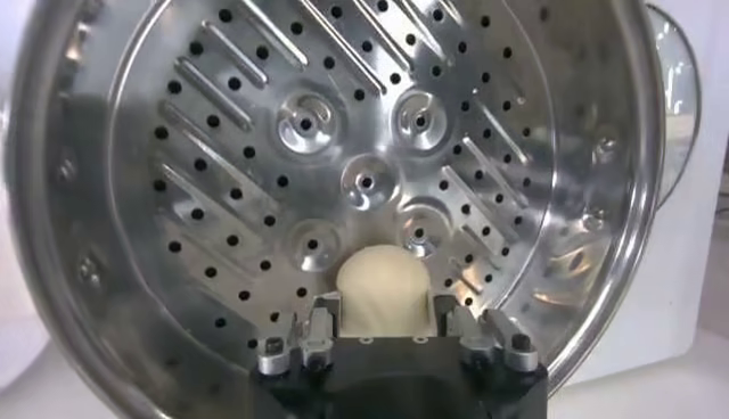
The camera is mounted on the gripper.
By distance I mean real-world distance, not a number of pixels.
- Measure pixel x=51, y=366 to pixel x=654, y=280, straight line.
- 0.730 m.
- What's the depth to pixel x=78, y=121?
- 0.160 m.
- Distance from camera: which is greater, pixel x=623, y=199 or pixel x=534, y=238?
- Pixel x=534, y=238.
